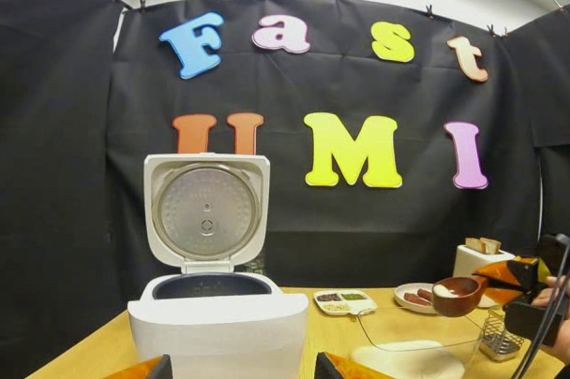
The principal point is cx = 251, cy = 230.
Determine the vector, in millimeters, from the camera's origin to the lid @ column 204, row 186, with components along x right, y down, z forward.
(-81, -86, 511)

